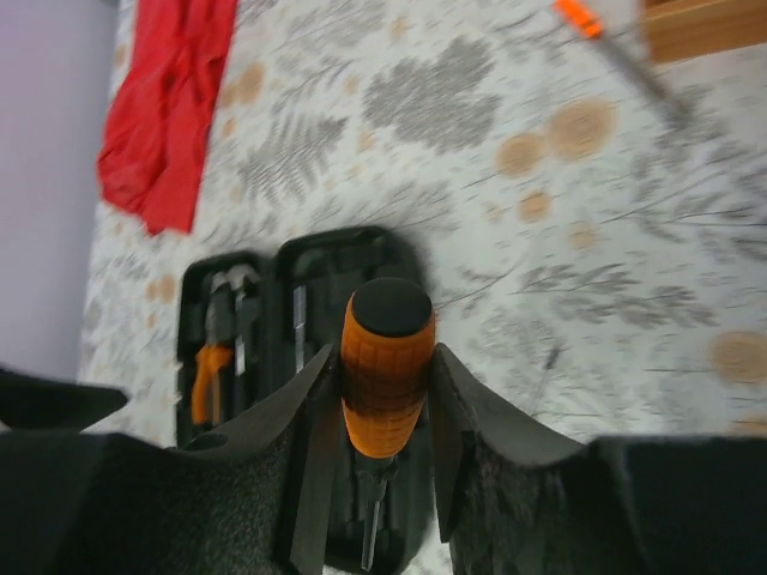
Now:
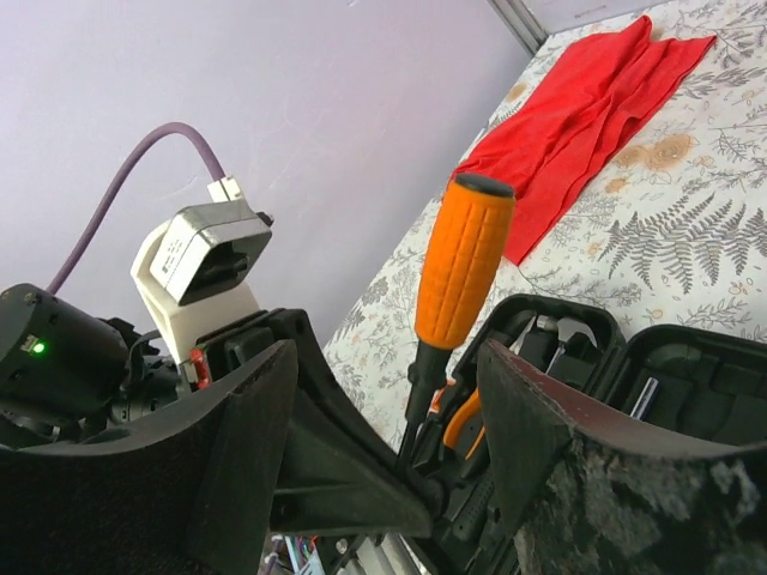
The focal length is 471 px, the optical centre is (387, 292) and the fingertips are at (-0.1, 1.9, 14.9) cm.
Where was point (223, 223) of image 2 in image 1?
out of view
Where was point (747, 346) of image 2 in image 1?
[342, 233]
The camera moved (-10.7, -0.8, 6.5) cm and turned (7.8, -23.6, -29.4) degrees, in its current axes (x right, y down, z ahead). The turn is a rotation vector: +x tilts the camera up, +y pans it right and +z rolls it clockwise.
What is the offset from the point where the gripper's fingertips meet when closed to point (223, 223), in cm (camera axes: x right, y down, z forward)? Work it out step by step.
Match in image 1: out of view, so can't triangulate
Estimated depth ≈ 19.9 cm
Right of the camera = (x - centre x) × depth / focal length = (223 - 387) × 19.9 / 471 = -6.9 cm
Down from the camera = (y - centre y) × depth / focal length = (223 - 292) × 19.9 / 471 = -2.9 cm
From the fingertips = (right, down, depth) - fingertips = (-6.9, -2.9, 19.9) - (-0.1, 1.9, 14.9) = (-6.8, -4.8, 5.0) cm
If I closed now, would that point be between the fingertips? no
